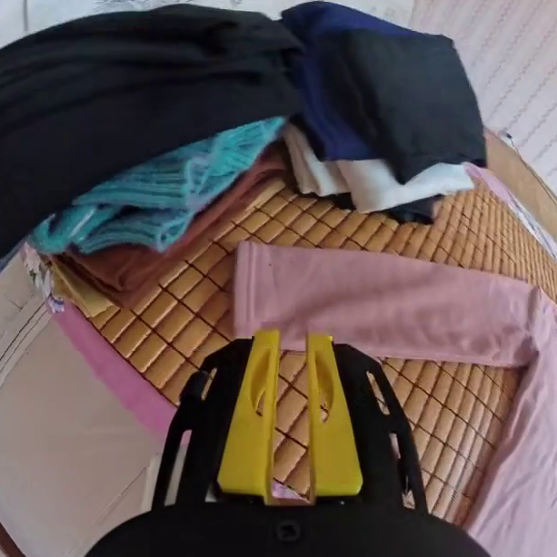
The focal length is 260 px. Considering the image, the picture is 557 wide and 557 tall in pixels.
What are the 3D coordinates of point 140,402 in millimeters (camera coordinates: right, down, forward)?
(-170, 140, 258)

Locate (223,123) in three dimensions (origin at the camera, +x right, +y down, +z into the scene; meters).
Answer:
(-0.054, -0.154, 0.230)

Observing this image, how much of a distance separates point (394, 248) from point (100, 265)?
44.3cm

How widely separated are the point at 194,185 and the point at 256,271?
143mm

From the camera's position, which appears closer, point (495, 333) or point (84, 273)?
point (84, 273)

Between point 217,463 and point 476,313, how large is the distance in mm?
505

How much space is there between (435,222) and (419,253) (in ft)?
0.430

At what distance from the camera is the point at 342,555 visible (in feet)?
0.098

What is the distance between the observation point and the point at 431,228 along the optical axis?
1.620 feet

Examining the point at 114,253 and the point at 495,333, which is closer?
the point at 114,253

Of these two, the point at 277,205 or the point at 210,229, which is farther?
the point at 277,205

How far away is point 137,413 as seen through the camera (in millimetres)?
251

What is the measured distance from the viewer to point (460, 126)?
1.130 ft

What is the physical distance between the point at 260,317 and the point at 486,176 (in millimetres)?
1062

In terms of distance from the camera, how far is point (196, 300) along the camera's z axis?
13.04 inches

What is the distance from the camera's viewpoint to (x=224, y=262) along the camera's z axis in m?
0.368

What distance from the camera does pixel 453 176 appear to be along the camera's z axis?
399mm

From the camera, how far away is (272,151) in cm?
39.3

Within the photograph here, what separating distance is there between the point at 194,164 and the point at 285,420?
27.8 cm

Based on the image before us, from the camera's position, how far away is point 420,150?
1.021ft

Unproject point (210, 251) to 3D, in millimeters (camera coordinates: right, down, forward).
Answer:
(-100, -42, 374)
